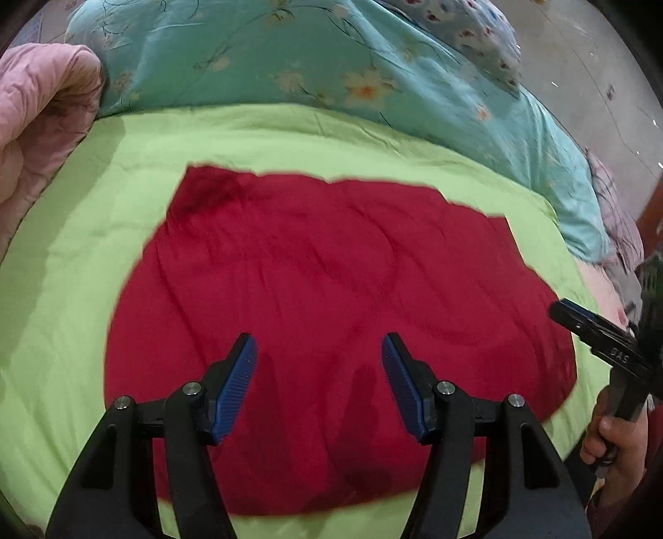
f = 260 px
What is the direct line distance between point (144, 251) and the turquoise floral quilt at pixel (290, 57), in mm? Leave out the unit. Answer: 422
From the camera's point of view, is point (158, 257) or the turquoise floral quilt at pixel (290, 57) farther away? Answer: turquoise floral quilt at pixel (290, 57)
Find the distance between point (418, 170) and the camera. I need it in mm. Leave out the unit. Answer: 488
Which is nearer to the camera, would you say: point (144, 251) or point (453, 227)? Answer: point (144, 251)
